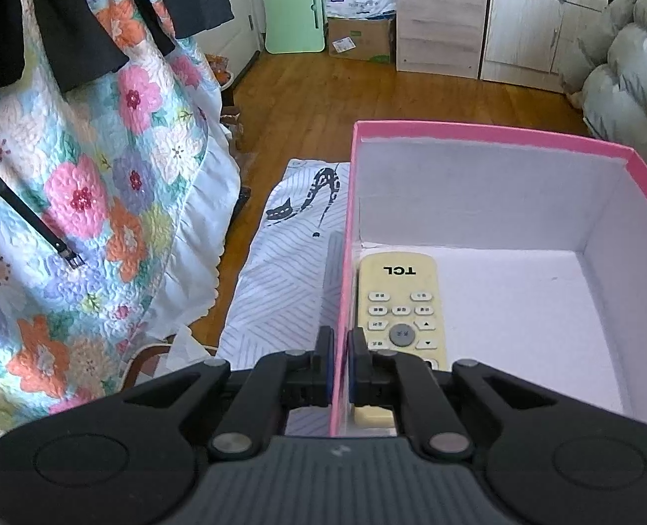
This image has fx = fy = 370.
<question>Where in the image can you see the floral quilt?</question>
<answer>(62, 221)</answer>
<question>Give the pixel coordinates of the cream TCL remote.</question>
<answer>(399, 306)</answer>
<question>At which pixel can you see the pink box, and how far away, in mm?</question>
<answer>(493, 135), 198 mm</answer>
